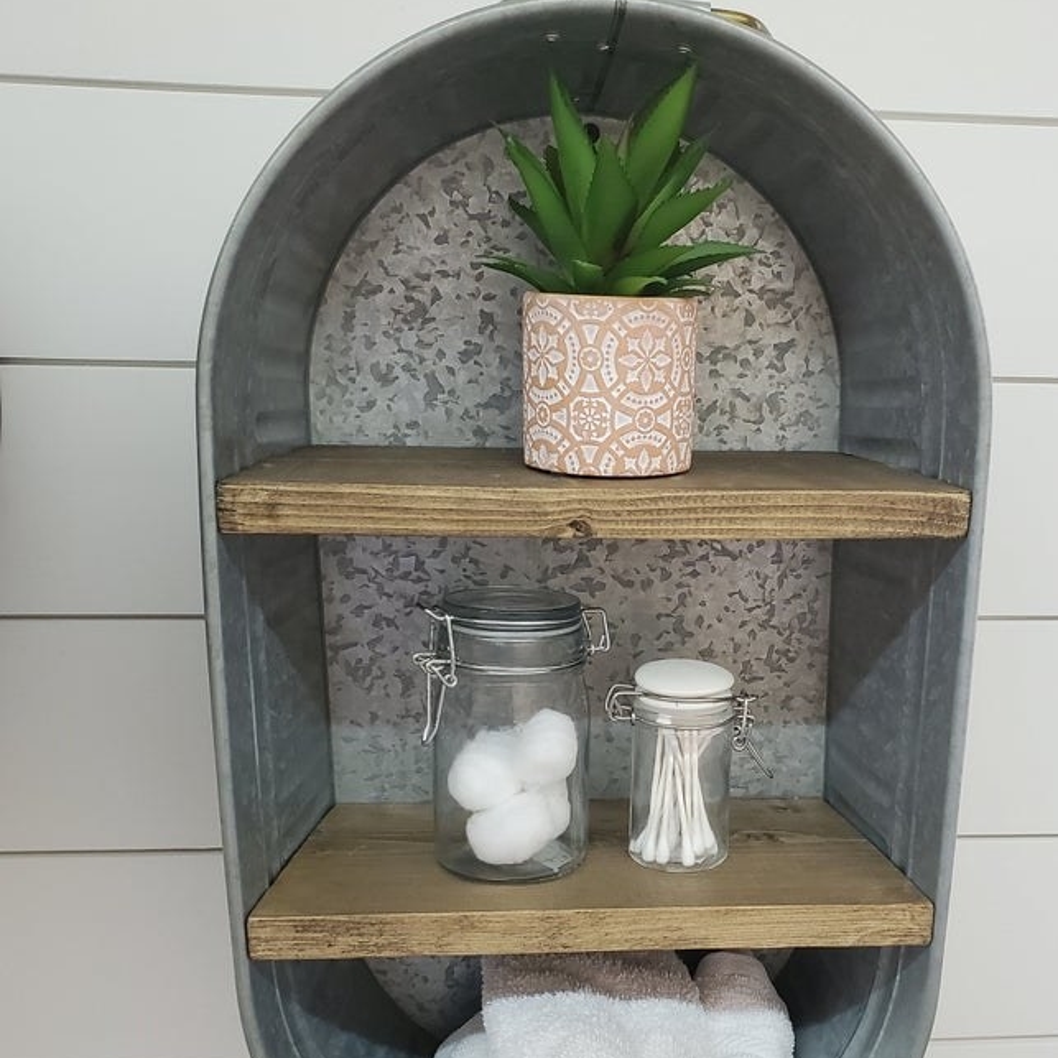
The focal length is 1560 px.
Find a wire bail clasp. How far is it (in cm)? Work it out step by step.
Location: (436, 670)
Opposite edges: (428, 744), (440, 611)
Apparent size = sqrt((440 - 428)^2 + (744 - 611)^2) = 134 px
Physical size ≈ 6.8 cm
Depth = focal length * physical size / apparent size = 1560 * 6.8 / 134 = 79.2 cm
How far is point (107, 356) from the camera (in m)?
0.815
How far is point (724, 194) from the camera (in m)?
0.820
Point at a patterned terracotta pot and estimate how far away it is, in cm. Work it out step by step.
Location: (609, 384)
Opposite edges: (591, 295), (624, 474)
Apparent size = sqrt((624 - 591)^2 + (474 - 295)^2) = 182 px
Physical size ≈ 8.2 cm
Depth = focal length * physical size / apparent size = 1560 * 8.2 / 182 = 70.3 cm
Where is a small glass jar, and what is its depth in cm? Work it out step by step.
Location: (510, 729)
Opposite edges: (510, 589), (510, 879)
Apparent size = 879 - 589 = 290 px
Physical size ≈ 14.1 cm
Depth = focal length * physical size / apparent size = 1560 * 14.1 / 290 = 75.8 cm
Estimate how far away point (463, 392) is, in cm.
82.6
